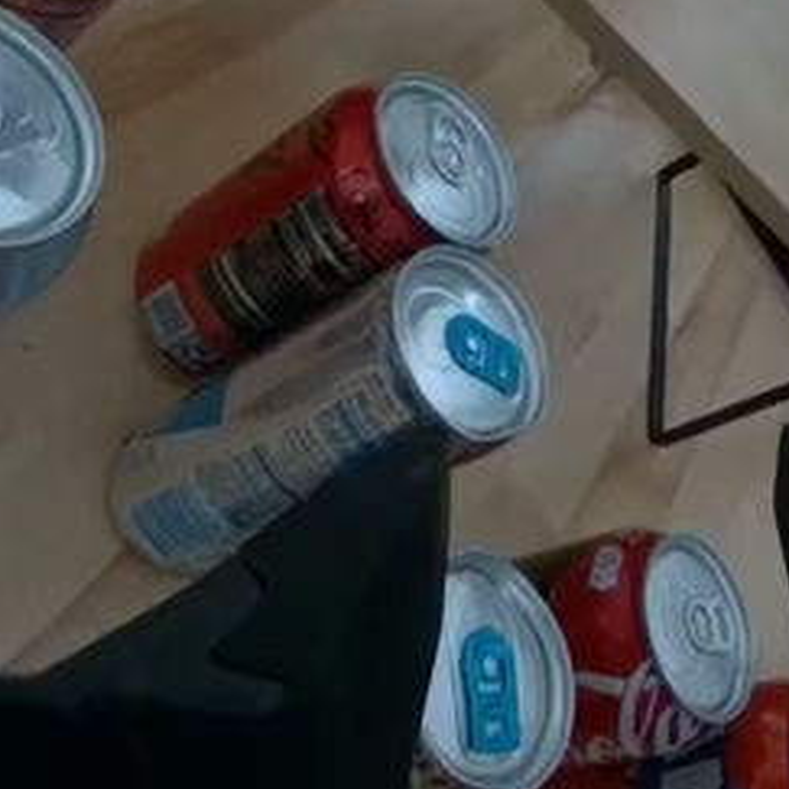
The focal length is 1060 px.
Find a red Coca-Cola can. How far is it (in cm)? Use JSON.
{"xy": [651, 605], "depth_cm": 29.4}
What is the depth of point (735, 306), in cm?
68.4
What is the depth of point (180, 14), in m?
0.412
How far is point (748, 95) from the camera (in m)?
0.428
